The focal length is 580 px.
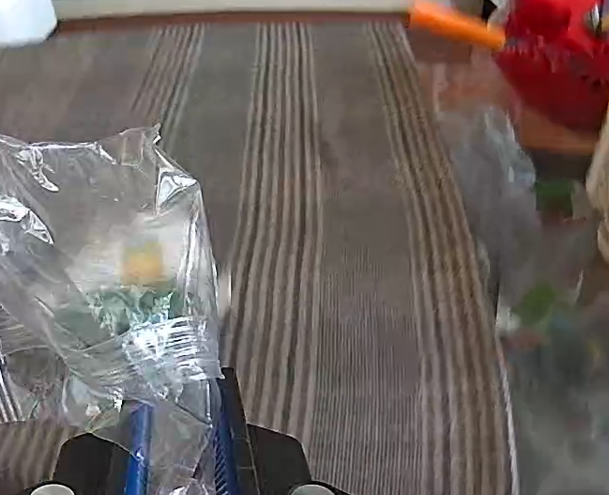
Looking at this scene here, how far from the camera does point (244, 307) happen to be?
354 mm

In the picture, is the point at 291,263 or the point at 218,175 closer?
the point at 291,263

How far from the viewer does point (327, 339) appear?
0.338 m

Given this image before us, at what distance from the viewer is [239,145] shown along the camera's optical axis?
46.9 centimetres

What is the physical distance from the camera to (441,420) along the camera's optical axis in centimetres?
30.0

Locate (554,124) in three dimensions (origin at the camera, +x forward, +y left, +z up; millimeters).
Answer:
(495, -236, 110)

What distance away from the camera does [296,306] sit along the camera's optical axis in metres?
0.355

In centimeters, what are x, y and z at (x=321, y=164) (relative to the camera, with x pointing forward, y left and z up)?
(45.2, -1.4, 6.4)

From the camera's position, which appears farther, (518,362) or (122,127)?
(122,127)

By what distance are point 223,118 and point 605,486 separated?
411 mm

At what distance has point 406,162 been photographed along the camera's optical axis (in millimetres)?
454

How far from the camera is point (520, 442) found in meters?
0.307

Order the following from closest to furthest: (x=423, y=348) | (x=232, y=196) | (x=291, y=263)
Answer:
(x=423, y=348) < (x=291, y=263) < (x=232, y=196)

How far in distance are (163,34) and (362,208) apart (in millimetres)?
365

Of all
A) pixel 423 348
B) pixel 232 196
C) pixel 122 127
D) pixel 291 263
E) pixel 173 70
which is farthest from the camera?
pixel 173 70

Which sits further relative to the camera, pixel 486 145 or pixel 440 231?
pixel 486 145

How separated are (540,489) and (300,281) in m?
0.196

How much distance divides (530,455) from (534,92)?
0.998 feet

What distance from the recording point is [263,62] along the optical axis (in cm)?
57.1

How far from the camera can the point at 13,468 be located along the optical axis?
0.883ft

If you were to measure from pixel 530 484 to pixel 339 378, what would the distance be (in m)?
0.127

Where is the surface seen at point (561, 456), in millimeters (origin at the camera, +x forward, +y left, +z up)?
(297, -154, -116)

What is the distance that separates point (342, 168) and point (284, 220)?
73mm
